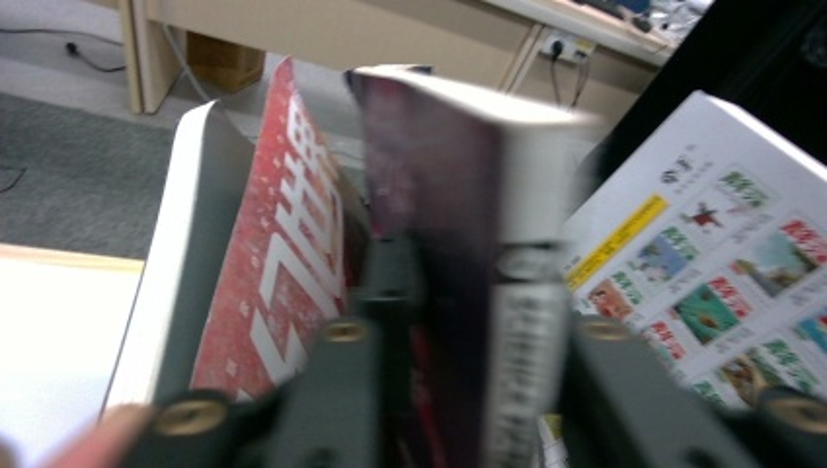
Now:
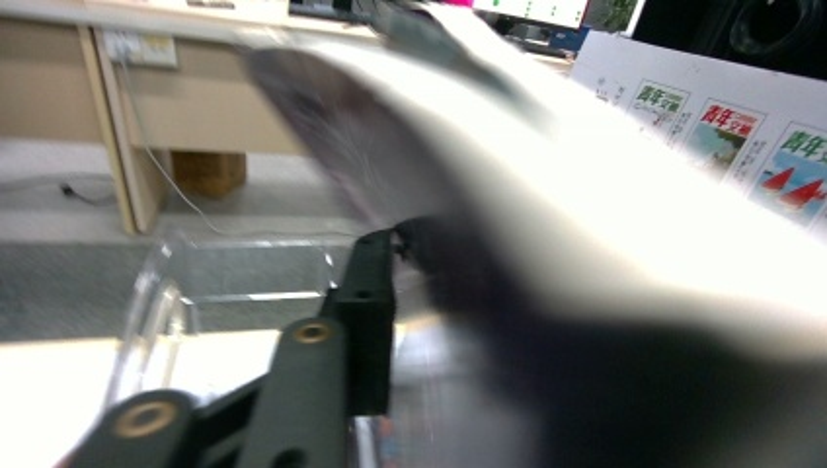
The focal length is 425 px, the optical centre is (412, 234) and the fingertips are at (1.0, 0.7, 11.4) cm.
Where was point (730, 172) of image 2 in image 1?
[787, 290]
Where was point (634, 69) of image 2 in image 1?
[730, 150]
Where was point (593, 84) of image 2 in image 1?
[681, 147]
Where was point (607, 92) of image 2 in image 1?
[693, 161]
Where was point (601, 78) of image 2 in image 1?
[692, 145]
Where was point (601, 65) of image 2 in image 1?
[697, 133]
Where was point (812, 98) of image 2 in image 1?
out of view
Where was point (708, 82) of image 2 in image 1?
[802, 194]
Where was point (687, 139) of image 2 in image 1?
[758, 241]
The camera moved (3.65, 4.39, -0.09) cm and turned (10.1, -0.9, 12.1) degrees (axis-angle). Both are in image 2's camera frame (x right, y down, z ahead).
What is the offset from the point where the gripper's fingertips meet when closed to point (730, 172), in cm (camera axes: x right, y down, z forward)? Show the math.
In image 1: (787, 290)
Lens distortion: small
With the camera's turn undone = (787, 290) rotated by (-10.1, 0.9, -12.1) degrees = (819, 284)
Parallax in y = 284 - 172 = 112 px
Pixels from centre = 284 - 234 = 50 px
Depth = (focal length × move down - pixels from centre × move ahead) / parallax = (425 × 4.39 - 50 × (-0.09)) / 112 = (1865.75 - (-4.5)) / 112 = 1870.25 / 112 = 16.7 cm
Right of the camera ≈ 12.7 cm
Down from the camera ≈ -2.5 cm
From the fingertips = (right, down, depth) - fingertips = (12.7, -2.5, 16.7) - (1.0, 0.7, 11.4) = (11.7, -3.2, 5.3) cm
Would closing now pinch that exact spot? no
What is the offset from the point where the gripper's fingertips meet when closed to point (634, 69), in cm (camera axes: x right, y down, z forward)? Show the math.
In image 1: (730, 150)
Lens distortion: small
With the camera's turn undone = (730, 150) rotated by (-10.1, 0.9, -12.1) degrees = (714, 161)
Parallax in y = 161 - 69 = 92 px
Pixels from centre = 161 - 234 = -73 px
Depth = (focal length × move down - pixels from centre × move ahead) / parallax = (425 × 4.39 - (-73) × (-0.09)) / 92 = (1865.75 - 6.57) / 92 = 1859.18 / 92 = 20.2 cm
Right of the camera ≈ 10.7 cm
Down from the camera ≈ -7.9 cm
From the fingertips = (right, down, depth) - fingertips = (10.7, -7.9, 20.2) - (1.0, 0.7, 11.4) = (9.7, -8.6, 8.8) cm
Would closing now pinch that exact spot? no
